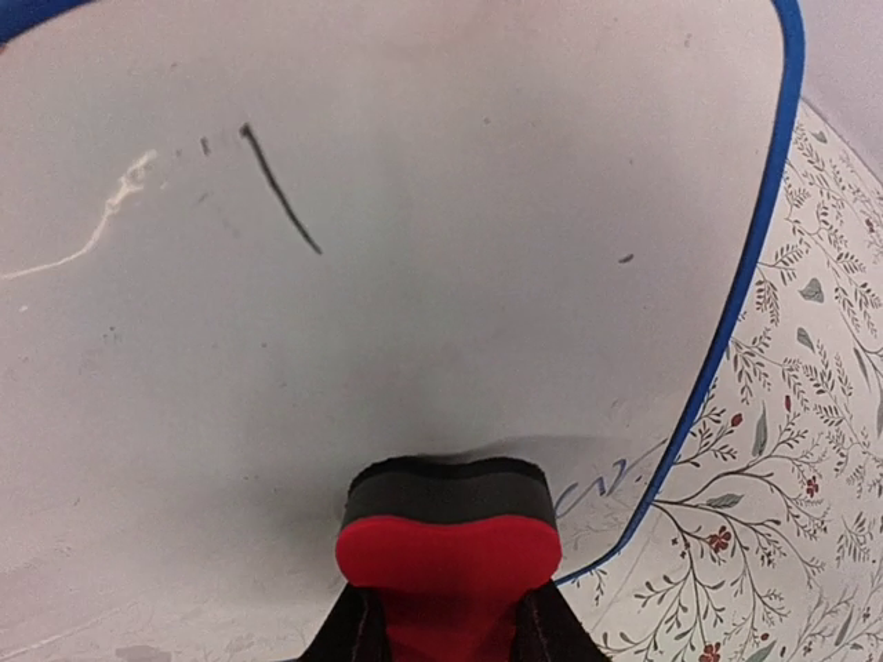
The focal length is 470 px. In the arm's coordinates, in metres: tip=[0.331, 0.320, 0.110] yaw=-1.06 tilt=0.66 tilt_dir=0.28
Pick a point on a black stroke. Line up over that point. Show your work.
Black stroke: at (272, 182)
Spot straight below the gripper: (450, 569)
Gap right in the picture: about -0.028 m
Gap up in the picture: about 0.058 m
Picture right, in the arm's axes = (cos(yaw), sin(yaw)) = (cos(-1.06), sin(-1.06)) = (0.489, -0.872)
Picture up, in the arm's axes = (-sin(yaw), cos(yaw)) = (0.872, 0.489)
Move = gap right * picture right + gap up * picture up = -0.028 * (0.489, -0.872) + 0.058 * (0.872, 0.489) = (0.037, 0.053) m
Goal = tip + move = (0.331, 0.320) + (0.037, 0.053) = (0.368, 0.373) m
Length of the move = sqrt(0.037^2 + 0.053^2) = 0.065 m
Lined up to begin with (within 0.02 m)? 0.065 >= 0.02, so no
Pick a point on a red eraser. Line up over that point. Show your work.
Red eraser: at (449, 556)
Spot straight below the gripper: (450, 569)
Gap right in the picture: about -0.005 m
Gap up in the picture: about 0.010 m
Picture right, in the arm's axes = (cos(yaw), sin(yaw)) = (cos(-1.06), sin(-1.06)) = (0.489, -0.872)
Picture up, in the arm's axes = (-sin(yaw), cos(yaw)) = (0.872, 0.489)
Move = gap right * picture right + gap up * picture up = -0.005 * (0.489, -0.872) + 0.010 * (0.872, 0.489) = (0.006, 0.009) m
Goal = tip + move = (0.331, 0.320) + (0.006, 0.009) = (0.337, 0.329) m
Length of the move = sqrt(0.006^2 + 0.009^2) = 0.011 m
Lined up to begin with (within 0.02 m)? 0.011 < 0.02, so yes
